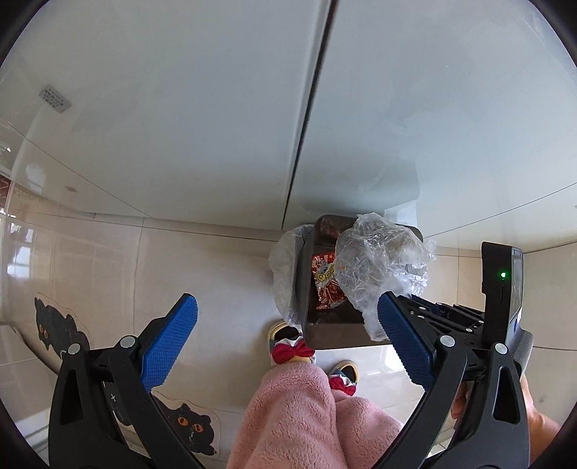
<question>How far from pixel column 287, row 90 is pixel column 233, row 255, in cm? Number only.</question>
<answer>55.6</answer>
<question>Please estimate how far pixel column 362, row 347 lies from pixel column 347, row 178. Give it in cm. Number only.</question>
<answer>58.4</answer>
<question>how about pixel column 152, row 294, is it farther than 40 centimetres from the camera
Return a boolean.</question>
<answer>true</answer>
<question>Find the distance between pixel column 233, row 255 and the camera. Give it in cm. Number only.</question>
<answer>63.1</answer>
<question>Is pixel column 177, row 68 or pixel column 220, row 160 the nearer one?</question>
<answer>pixel column 177, row 68</answer>
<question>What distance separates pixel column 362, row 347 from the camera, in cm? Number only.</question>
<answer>60.6</answer>
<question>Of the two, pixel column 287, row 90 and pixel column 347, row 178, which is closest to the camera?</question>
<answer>pixel column 287, row 90</answer>
